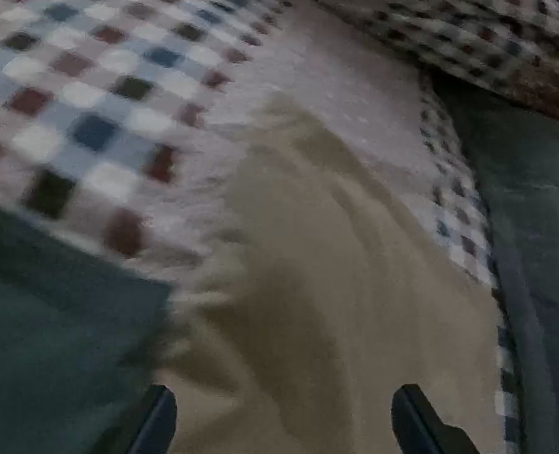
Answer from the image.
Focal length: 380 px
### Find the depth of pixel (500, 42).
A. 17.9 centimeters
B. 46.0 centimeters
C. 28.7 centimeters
B

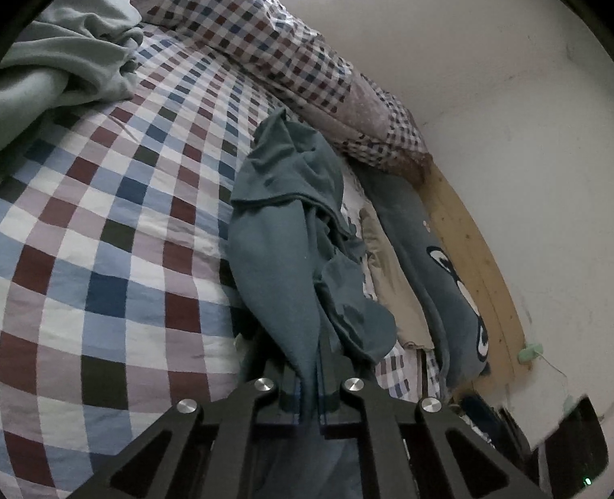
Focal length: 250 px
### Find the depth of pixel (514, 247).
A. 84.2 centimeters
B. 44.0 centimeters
A

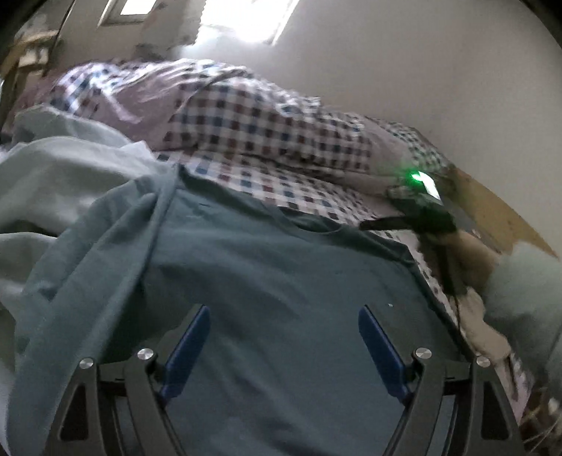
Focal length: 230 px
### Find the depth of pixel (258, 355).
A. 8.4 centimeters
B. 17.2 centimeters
B

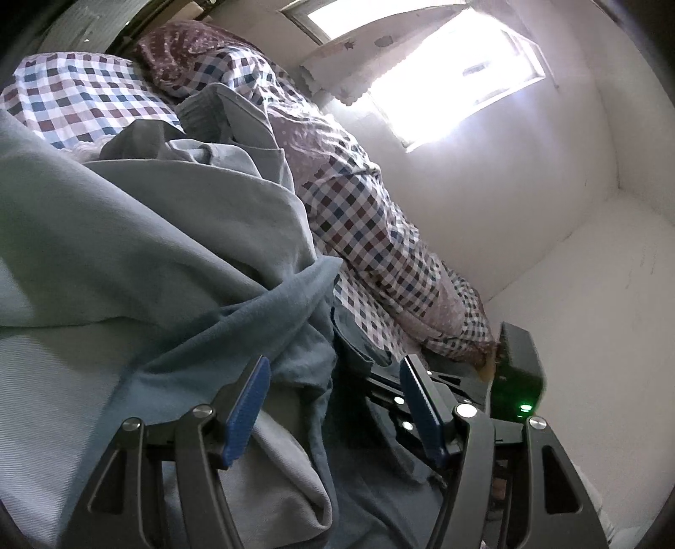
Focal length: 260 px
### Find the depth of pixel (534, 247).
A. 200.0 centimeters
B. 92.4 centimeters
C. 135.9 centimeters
C

